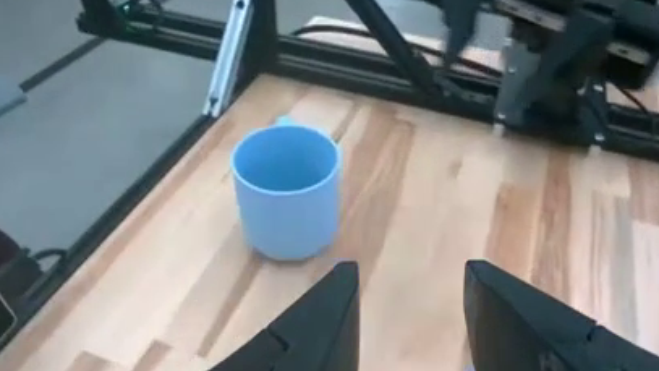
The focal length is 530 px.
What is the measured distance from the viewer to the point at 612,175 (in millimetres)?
544

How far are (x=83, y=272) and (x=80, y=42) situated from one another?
234.6 centimetres

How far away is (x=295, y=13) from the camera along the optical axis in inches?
99.78

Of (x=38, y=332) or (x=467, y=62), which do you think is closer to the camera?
(x=38, y=332)

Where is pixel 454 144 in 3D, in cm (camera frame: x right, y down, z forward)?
(13.9, -4.5, 58.1)

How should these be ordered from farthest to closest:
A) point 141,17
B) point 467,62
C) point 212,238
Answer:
point 141,17 → point 467,62 → point 212,238

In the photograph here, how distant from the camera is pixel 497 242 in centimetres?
47.6

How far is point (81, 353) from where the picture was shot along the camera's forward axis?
395 millimetres

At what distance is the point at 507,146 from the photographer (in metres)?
0.581

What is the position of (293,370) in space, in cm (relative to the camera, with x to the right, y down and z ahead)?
(-0.4, 2.2, 6.3)

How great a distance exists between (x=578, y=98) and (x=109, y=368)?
1.730 ft

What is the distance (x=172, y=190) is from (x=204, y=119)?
11.9cm

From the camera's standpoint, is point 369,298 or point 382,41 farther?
point 382,41

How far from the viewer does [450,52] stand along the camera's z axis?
354 millimetres

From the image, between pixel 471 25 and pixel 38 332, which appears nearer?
pixel 471 25

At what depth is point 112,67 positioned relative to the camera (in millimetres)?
2324

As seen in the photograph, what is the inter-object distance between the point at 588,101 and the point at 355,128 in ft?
0.863

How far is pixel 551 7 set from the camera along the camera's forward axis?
0.349m

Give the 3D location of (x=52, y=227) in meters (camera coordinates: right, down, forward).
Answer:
(-0.833, 0.127, 1.634)

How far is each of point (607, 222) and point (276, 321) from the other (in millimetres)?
500

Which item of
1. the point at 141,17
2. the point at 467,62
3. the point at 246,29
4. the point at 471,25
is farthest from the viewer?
the point at 141,17

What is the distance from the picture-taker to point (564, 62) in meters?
0.332

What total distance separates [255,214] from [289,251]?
48 mm
